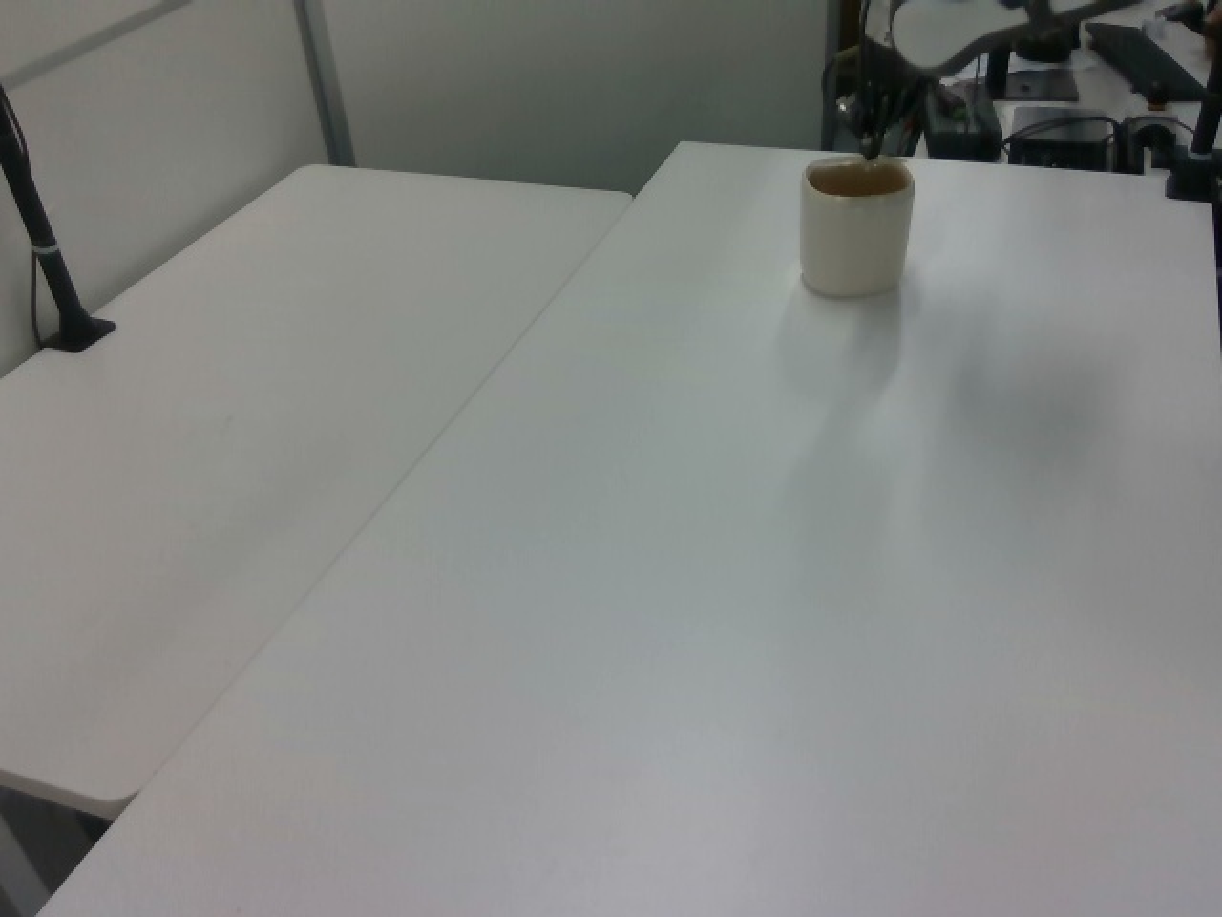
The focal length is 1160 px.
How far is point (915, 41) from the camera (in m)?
1.07
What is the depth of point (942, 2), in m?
1.04
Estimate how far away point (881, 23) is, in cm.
120.2
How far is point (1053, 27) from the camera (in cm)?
99.7
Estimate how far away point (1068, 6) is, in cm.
97.6
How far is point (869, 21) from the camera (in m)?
1.21
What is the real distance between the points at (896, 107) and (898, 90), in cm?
2.6
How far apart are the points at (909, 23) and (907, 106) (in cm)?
28.6
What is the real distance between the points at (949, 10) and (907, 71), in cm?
21.4
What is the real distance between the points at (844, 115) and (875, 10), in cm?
13.0
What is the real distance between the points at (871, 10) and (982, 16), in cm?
19.9
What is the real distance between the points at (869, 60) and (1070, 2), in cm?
30.5
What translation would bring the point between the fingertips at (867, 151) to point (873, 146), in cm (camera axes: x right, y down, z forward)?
0.2, -0.1, -2.3
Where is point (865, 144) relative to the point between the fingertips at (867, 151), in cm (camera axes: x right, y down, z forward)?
-0.8, -0.2, -2.6
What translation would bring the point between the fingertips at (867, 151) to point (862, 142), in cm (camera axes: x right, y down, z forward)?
-1.2, -0.5, -2.4
